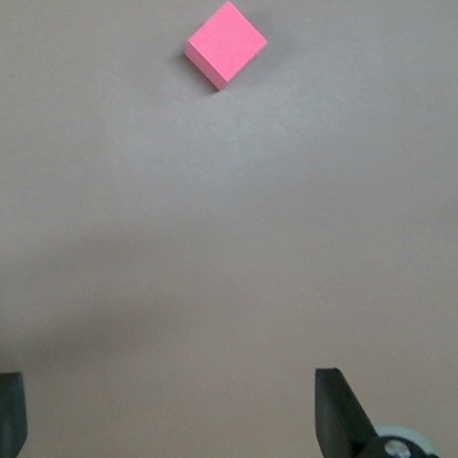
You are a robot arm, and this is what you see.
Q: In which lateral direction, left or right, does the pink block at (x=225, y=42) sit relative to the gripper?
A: right
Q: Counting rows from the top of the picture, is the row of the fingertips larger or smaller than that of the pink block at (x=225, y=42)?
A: larger
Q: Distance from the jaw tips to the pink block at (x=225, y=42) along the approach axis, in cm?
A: 35.8 cm
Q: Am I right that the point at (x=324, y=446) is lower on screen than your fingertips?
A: yes
